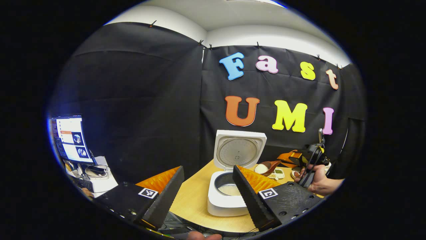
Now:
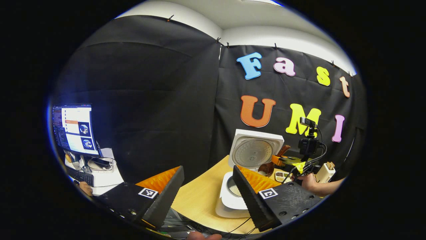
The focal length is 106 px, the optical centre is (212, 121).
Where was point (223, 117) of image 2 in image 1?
[208, 119]
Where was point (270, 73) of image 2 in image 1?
[252, 72]
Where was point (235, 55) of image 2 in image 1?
[217, 57]
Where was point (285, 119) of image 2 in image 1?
[270, 116]
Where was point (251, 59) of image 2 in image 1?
[234, 59]
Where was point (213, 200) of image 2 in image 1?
[205, 199]
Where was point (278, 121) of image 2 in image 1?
[263, 118]
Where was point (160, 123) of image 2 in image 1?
[147, 129]
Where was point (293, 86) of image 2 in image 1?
[276, 83]
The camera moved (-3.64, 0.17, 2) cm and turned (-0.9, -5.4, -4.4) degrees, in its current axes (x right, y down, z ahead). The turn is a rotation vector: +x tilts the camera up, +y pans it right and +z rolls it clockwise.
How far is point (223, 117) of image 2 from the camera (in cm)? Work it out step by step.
Match in image 1: (208, 119)
Lens distortion: small
With the camera's turn undone = (208, 119) rotated by (0.9, 5.4, 4.4) degrees = (218, 117)
Disparity in x = 218 - 223 = -5 px, too small to triangulate
Estimated depth ~ 100.1 cm
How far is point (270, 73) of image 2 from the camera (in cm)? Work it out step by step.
Match in image 1: (252, 72)
Lens distortion: too large to triangulate
Estimated depth ~ 79.6 cm
